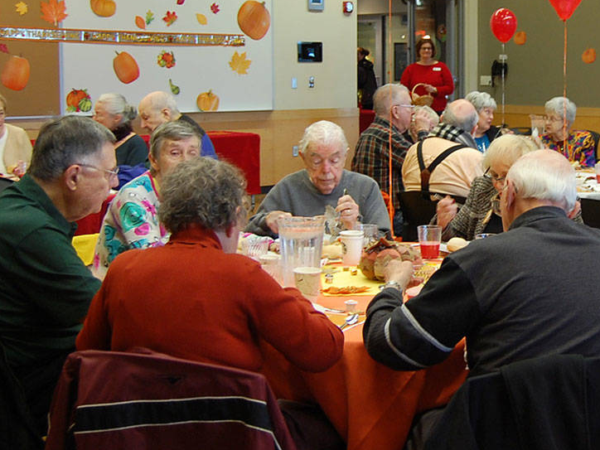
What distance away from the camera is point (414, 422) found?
2.52m

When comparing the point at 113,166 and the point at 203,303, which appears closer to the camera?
the point at 203,303

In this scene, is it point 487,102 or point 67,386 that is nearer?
point 67,386

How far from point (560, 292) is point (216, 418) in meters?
0.81

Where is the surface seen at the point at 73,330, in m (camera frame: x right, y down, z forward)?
(-0.65, 0.30, 2.79)

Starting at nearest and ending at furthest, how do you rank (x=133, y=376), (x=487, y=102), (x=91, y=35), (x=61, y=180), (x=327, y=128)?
(x=133, y=376)
(x=61, y=180)
(x=327, y=128)
(x=487, y=102)
(x=91, y=35)

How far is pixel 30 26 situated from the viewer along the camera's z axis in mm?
8867

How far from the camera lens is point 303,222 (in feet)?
10.1

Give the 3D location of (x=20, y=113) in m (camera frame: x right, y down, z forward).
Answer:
(-2.61, -1.05, 8.93)

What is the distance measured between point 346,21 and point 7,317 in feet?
29.3

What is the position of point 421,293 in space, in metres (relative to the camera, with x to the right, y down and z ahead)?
(0.29, 0.16, 2.22)

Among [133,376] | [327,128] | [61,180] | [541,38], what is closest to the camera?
[133,376]

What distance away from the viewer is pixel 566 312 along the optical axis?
211 cm

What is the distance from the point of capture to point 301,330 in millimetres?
2189

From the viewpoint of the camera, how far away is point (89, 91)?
933cm

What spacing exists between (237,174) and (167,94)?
146 inches

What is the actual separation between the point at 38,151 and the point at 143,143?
292cm

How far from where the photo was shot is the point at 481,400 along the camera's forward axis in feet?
6.31

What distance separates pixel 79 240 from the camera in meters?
4.07

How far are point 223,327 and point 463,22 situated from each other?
10900 millimetres

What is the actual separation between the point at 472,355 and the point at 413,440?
0.35m

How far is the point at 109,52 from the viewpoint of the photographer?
9423mm

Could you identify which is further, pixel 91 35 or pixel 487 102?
pixel 91 35
